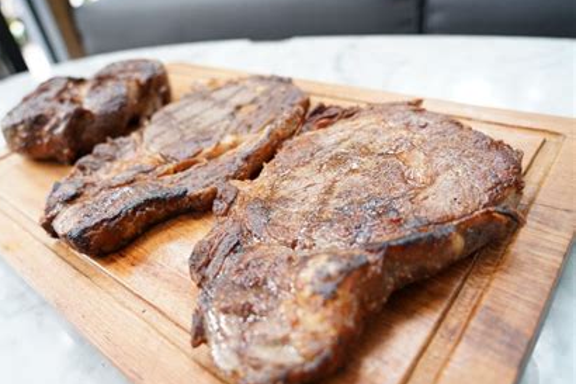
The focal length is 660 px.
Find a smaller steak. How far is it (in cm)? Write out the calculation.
Position in the image: (172, 163)
Endpoints: (48, 231), (304, 93)
Span in pixels = sqrt((304 - 48)^2 + (231 - 93)^2) = 291 px
Physical span ≈ 17.0 cm
Distance from the camera = focal length * physical span / span in pixels = 660 * 17.0 / 291 = 38.6 cm
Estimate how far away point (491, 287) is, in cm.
28.1
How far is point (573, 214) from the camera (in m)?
0.307
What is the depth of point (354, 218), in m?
0.297
